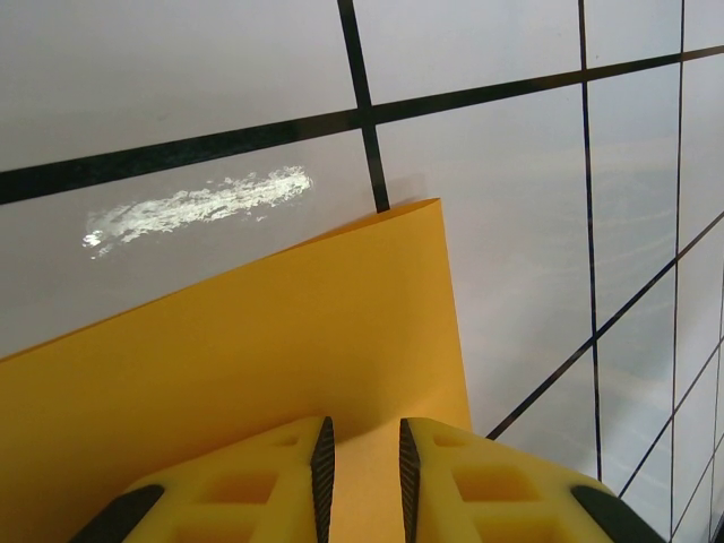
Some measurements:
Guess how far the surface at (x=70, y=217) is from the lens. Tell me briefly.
Seen from the camera, the surface at (x=70, y=217) lies at a depth of 0.062 m.

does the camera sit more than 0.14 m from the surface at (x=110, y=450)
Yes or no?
No.

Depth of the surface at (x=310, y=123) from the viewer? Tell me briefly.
From where the picture was taken, the surface at (x=310, y=123) is about 0.085 m away.

